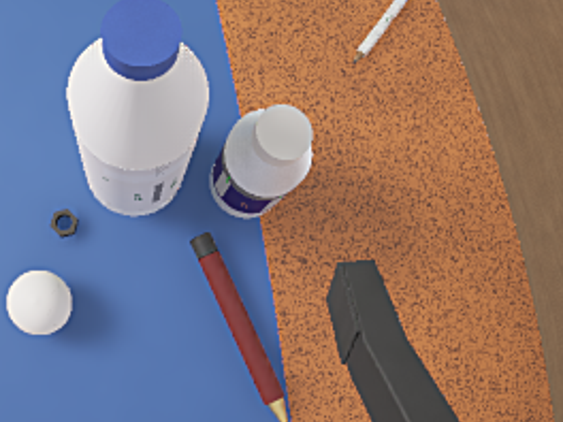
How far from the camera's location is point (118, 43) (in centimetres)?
20.5

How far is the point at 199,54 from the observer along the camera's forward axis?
41.7cm

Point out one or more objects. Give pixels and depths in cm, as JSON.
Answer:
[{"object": "nut", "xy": [65, 214], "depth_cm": 36.4}, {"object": "ball", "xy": [39, 303], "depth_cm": 32.0}, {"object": "bottle", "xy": [137, 107], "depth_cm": 23.4}, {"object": "marker", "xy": [239, 325], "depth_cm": 37.2}, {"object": "pencil", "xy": [382, 24], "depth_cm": 45.3}]

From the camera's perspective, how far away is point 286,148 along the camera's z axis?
1.000ft

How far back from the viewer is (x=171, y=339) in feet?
1.23

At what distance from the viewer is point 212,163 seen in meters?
0.40

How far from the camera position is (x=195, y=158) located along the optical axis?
0.40 metres

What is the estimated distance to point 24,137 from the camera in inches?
14.74

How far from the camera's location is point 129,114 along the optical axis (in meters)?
0.24
